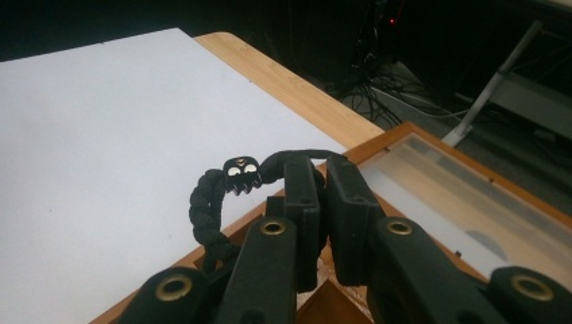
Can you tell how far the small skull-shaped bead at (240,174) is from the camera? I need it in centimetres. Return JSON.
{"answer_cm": 9.3}
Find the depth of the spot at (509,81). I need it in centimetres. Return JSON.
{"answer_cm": 129.0}
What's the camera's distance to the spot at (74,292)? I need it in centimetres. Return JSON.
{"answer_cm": 20.2}
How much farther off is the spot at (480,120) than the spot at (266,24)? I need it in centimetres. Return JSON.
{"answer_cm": 26.2}
